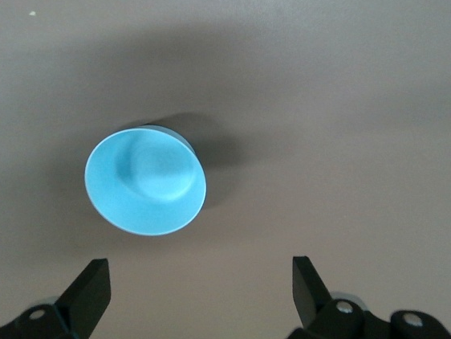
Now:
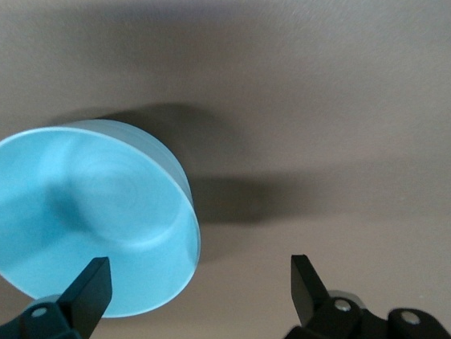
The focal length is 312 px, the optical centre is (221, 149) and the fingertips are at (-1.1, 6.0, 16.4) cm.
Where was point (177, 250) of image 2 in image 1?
[192, 198]
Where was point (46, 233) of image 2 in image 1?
[117, 193]
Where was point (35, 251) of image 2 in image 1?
[114, 202]
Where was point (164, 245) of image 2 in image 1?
[184, 196]
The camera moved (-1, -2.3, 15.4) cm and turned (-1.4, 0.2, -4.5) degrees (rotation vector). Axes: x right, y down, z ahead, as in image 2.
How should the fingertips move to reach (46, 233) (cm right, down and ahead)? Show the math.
Match in image 1: (117, 193)
Lens distortion: small
With the camera's turn undone = (117, 193) rotated by (1.4, -0.2, 4.5) degrees = (113, 177)
Disparity in x = 113 − 46 = 67 px
Pixels from centre = 113 − 221 = -108 px
Depth = (focal length × move right − pixels from centre × move ahead) ÷ disparity = (312 × (-1) − (-108) × 15.4) ÷ 67 = (-312 − (-1663.2)) ÷ 67 = 1351.2 ÷ 67 = 20.2 cm
Right of the camera ≈ -11.6 cm
Down from the camera ≈ 5.4 cm
From the fingertips = (right, down, depth) − fingertips = (-11.6, 5.4, 20.2) − (-1.1, 6.0, 16.4) = (-10.5, -0.6, 3.8) cm
Is that point where the fingertips would close? no
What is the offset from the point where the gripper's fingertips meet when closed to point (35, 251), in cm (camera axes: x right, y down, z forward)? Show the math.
Match in image 1: (114, 202)
Lens distortion: small
With the camera's turn undone = (114, 202) rotated by (1.4, -0.2, 4.5) degrees = (110, 186)
Disparity in x = 110 − 35 = 75 px
Pixels from centre = 110 − 221 = -111 px
Depth = (focal length × move right − pixels from centre × move ahead) ÷ disparity = (312 × (-1) − (-111) × 15.4) ÷ 75 = (-312 − (-1709.4)) ÷ 75 = 1397.4 ÷ 75 = 18.6 cm
Right of the camera ≈ -11.2 cm
Down from the camera ≈ 6.1 cm
From the fingertips = (right, down, depth) − fingertips = (-11.2, 6.1, 18.6) − (-1.1, 6.0, 16.4) = (-10.1, 0.1, 2.2) cm
Is that point where the fingertips would close? no
